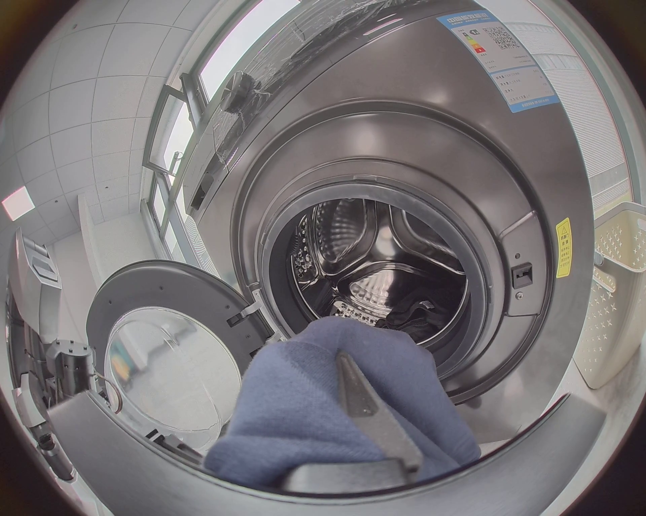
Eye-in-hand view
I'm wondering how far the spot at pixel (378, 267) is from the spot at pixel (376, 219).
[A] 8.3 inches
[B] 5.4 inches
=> B
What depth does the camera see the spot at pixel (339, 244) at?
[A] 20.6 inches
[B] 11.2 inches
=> A
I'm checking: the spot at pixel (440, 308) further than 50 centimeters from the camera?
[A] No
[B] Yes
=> A
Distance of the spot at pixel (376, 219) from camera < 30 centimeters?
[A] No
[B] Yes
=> A
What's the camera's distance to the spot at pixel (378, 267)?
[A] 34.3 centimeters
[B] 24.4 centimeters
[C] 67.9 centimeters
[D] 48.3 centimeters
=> D
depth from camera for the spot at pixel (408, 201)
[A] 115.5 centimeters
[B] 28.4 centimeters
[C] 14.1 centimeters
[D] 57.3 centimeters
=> C
